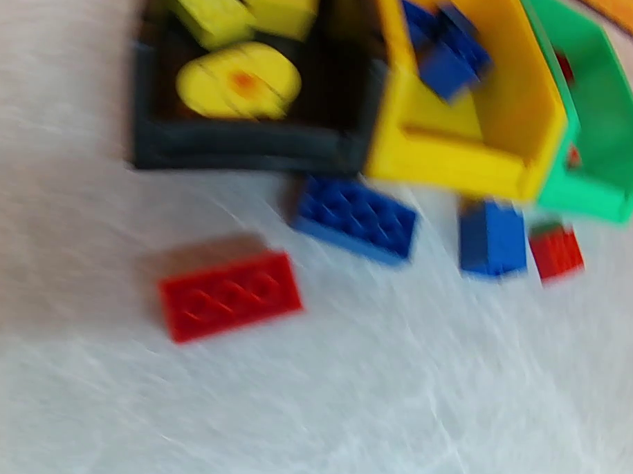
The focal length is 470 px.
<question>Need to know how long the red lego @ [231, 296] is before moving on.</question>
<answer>6.4 cm</answer>
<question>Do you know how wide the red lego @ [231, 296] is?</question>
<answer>3.0 cm</answer>
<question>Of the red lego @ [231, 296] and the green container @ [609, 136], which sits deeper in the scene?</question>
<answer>The green container</answer>
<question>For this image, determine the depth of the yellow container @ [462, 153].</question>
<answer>22.9 cm</answer>
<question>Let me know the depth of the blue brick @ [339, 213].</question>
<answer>23.5 cm</answer>
